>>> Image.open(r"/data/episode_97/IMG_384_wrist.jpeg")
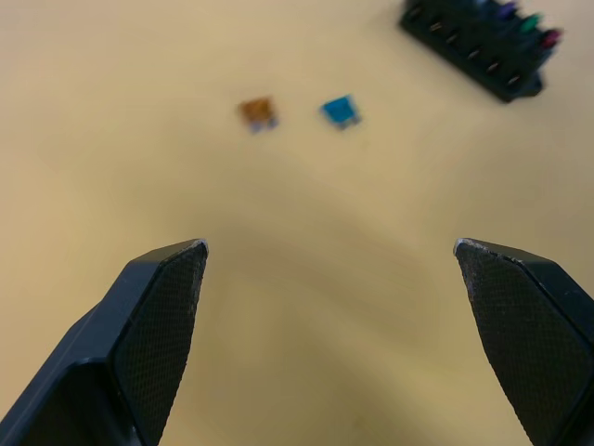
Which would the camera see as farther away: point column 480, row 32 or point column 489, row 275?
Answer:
Point column 480, row 32.
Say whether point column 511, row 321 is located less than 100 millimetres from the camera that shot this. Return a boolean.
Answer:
True
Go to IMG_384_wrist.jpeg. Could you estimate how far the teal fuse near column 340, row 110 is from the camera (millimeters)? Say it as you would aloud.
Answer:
Two hundred twelve millimetres.
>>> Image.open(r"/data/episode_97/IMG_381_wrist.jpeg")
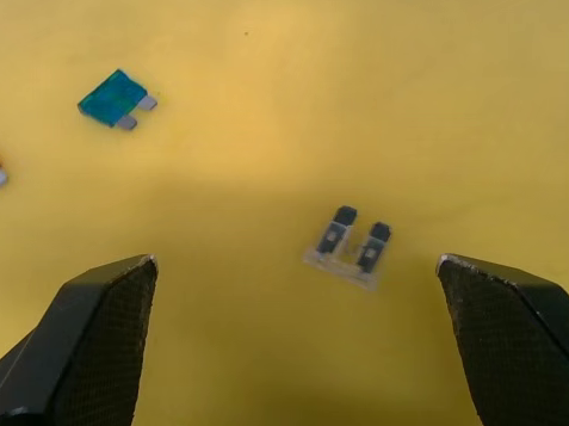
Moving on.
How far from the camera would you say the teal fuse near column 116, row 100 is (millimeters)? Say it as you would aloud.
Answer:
One hundred forty-three millimetres.
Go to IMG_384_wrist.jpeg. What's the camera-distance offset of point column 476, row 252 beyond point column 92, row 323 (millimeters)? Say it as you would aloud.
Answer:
Thirty-two millimetres.
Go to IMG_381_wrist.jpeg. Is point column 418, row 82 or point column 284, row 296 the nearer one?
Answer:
Point column 284, row 296.
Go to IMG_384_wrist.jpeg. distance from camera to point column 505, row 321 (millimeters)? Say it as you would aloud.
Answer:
Seventy-nine millimetres.
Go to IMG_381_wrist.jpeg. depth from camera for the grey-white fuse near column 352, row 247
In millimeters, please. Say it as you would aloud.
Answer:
One hundred sixteen millimetres.
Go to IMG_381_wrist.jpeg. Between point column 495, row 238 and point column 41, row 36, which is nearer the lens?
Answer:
Point column 495, row 238.
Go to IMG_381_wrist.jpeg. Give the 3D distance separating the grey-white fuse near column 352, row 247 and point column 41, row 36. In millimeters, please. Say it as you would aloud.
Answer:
One hundred thirty-eight millimetres.
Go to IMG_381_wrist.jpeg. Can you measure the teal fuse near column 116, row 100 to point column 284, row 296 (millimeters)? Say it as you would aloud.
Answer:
Eighty-three millimetres.
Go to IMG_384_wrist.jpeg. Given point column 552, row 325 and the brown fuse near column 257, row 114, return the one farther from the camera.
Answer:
The brown fuse near column 257, row 114.
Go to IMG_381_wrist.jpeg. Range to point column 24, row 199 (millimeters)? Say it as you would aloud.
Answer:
One hundred twenty-seven millimetres.
